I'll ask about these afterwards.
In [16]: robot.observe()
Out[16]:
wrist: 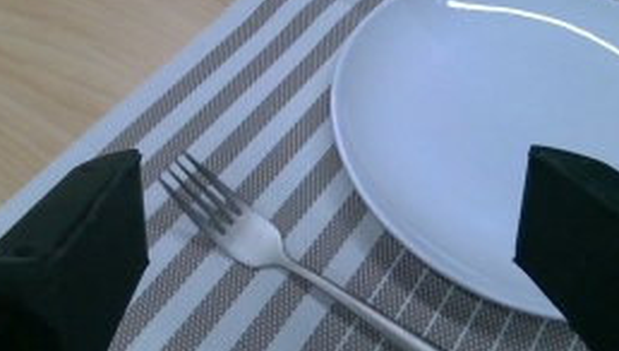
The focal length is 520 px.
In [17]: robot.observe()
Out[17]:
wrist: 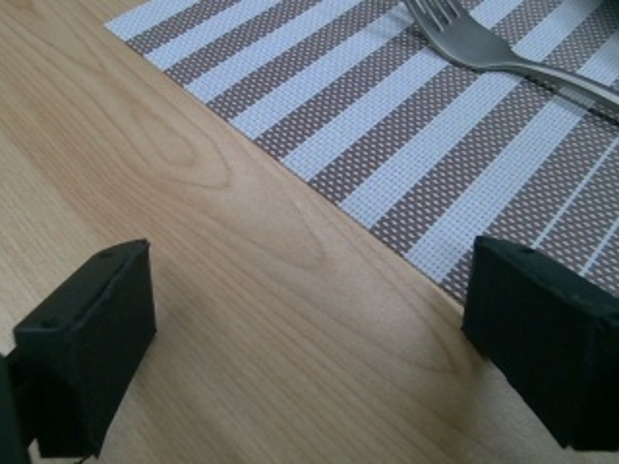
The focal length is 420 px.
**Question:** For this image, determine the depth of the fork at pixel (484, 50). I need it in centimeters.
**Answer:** It's about 15.5 centimetres away.

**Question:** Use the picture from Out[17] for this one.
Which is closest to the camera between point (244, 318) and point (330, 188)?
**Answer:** I'd say point (244, 318).

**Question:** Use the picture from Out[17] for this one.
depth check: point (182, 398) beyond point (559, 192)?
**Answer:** No.

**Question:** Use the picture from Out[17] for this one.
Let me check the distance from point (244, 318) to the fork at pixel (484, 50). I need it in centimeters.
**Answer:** roughly 12.7 centimetres

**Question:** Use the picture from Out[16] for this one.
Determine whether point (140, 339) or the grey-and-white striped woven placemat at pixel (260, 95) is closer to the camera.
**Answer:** Should be point (140, 339).

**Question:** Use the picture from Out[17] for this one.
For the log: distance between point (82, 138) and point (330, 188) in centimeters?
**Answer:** approx 7.9 centimetres

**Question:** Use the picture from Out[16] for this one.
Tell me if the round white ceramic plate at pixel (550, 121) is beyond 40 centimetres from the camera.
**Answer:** No.

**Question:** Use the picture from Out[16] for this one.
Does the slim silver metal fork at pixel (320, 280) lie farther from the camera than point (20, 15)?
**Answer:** No.

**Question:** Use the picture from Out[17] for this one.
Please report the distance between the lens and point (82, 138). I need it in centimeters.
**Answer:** Its depth is about 12.6 centimetres.

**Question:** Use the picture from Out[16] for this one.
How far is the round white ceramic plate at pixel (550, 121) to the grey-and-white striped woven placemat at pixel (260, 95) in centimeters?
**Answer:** roughly 15.3 centimetres

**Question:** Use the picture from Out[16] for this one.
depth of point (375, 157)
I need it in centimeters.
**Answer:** It's 25.2 centimetres away.

